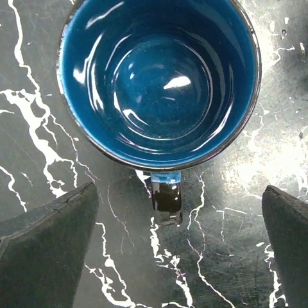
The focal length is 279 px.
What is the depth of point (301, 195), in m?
0.228
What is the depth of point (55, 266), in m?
0.099
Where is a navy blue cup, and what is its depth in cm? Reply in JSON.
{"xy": [159, 77], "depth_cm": 19.2}
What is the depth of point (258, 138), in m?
0.220
